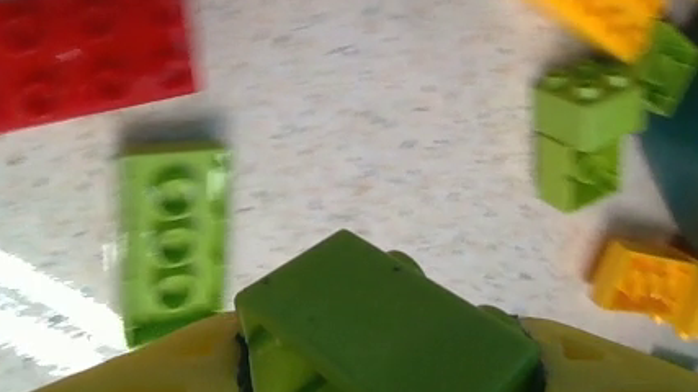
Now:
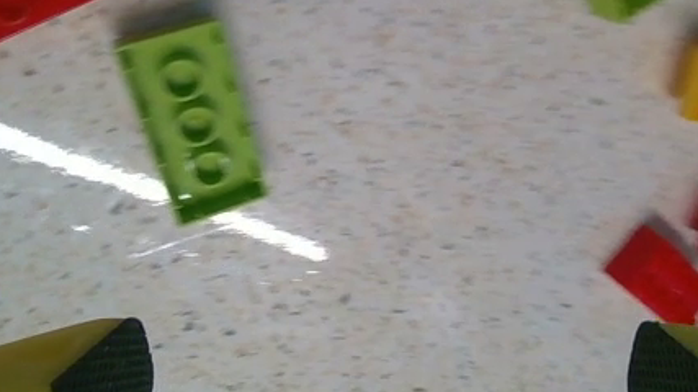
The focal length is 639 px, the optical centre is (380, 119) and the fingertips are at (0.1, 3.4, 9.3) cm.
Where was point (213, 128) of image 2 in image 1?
[189, 251]
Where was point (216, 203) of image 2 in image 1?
[169, 327]
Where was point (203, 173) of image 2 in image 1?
[167, 296]
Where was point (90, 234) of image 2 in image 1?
[16, 342]
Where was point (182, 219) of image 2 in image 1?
[133, 341]
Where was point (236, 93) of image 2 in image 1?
[221, 220]
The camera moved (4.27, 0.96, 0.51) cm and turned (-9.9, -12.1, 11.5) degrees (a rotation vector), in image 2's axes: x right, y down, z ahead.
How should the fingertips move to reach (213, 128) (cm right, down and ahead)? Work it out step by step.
In image 1: (189, 251)
Lens distortion: small
With the camera's turn undone = (189, 251) rotated by (9.9, 12.1, -11.5) degrees = (349, 157)
Parallax in x = 349 - 213 = 136 px
Pixels from centre = 349 - 380 = -31 px
Depth = (focal length * move right - pixels from centre * move ahead) / parallax = (639 * 4.27 - (-31) * 0.51) / 136 = (2728.53 - (-15.81)) / 136 = 2744.34 / 136 = 20.2 cm
Right of the camera = (x - centre x) * depth / focal length = (213 - 380) * 20.2 / 639 = -5.3 cm
Down from the camera = (y - centre y) * depth / focal length = (128 - 119) * 20.2 / 639 = 0.3 cm
From the fingertips = (right, down, depth) - fingertips = (-5.3, 0.3, 20.2) - (0.1, 3.4, 9.3) = (-5.4, -3.1, 10.9) cm
Between the fingers? no
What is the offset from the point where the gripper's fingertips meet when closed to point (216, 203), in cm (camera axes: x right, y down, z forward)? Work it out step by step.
In image 1: (169, 327)
Lens distortion: small
With the camera's turn undone = (169, 327) rotated by (9.9, 12.1, -11.5) degrees = (347, 227)
Parallax in x = 347 - 216 = 131 px
Pixels from centre = 347 - 380 = -33 px
Depth = (focal length * move right - pixels from centre * move ahead) / parallax = (639 * 4.27 - (-33) * 0.51) / 131 = (2728.53 - (-16.83)) / 131 = 2745.36 / 131 = 21.0 cm
Right of the camera = (x - centre x) * depth / focal length = (216 - 380) * 21.0 / 639 = -5.4 cm
Down from the camera = (y - centre y) * depth / focal length = (203 - 119) * 21.0 / 639 = 2.8 cm
From the fingertips = (right, down, depth) - fingertips = (-5.4, 2.8, 21.0) - (0.1, 3.4, 9.3) = (-5.5, -0.6, 11.7) cm
Between the fingers? no
